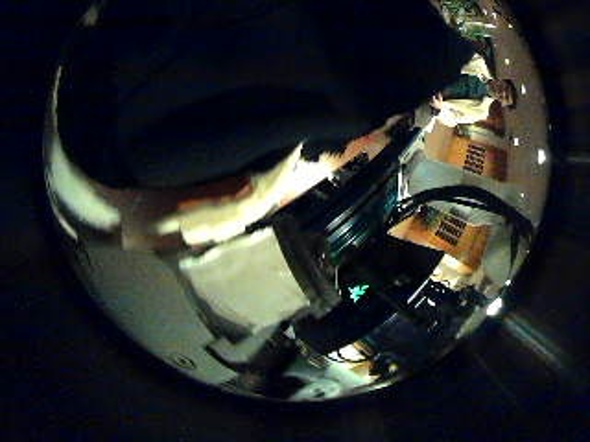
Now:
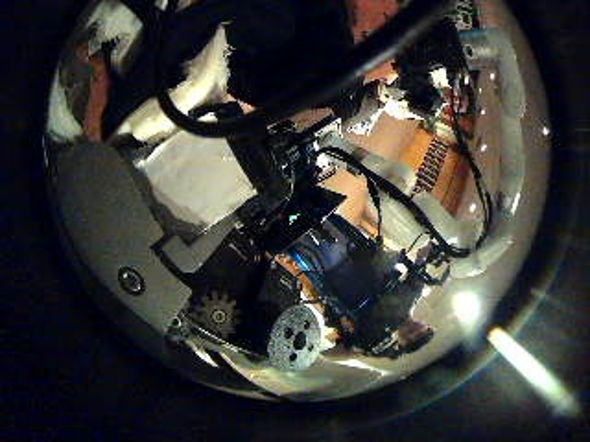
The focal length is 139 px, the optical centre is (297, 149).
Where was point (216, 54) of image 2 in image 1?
moved
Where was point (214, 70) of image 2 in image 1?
moved
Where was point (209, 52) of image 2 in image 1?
moved
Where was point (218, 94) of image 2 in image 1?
moved
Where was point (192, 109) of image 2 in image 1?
moved
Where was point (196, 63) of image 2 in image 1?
moved
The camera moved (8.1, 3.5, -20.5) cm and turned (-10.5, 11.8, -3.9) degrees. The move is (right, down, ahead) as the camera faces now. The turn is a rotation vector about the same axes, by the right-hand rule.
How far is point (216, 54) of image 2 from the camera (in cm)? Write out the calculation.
In image 1: it moved, so can't triangulate
Depth: about 8.2 cm
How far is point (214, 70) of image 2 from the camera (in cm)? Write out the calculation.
In image 1: it moved, so can't triangulate
Depth: about 8.7 cm
